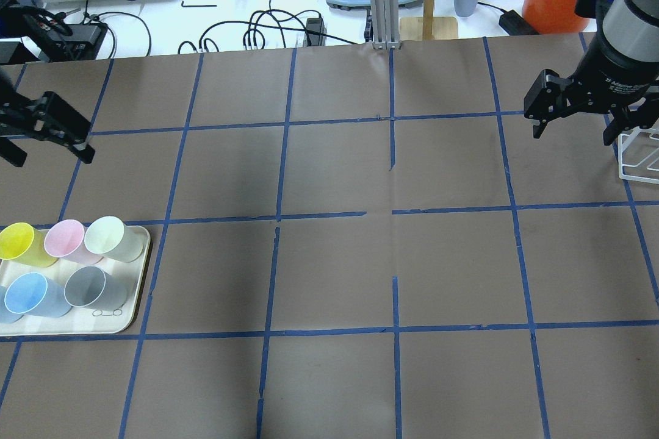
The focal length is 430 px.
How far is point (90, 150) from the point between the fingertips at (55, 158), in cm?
5.6
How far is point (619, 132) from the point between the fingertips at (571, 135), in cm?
5.7
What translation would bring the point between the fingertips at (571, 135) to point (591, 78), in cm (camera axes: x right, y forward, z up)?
-3.5, -12.8, 3.2
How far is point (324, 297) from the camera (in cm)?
81.9
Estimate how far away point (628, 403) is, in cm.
71.8
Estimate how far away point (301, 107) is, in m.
1.010
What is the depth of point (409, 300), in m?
0.804
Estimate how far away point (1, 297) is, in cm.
76.8
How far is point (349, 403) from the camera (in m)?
0.741
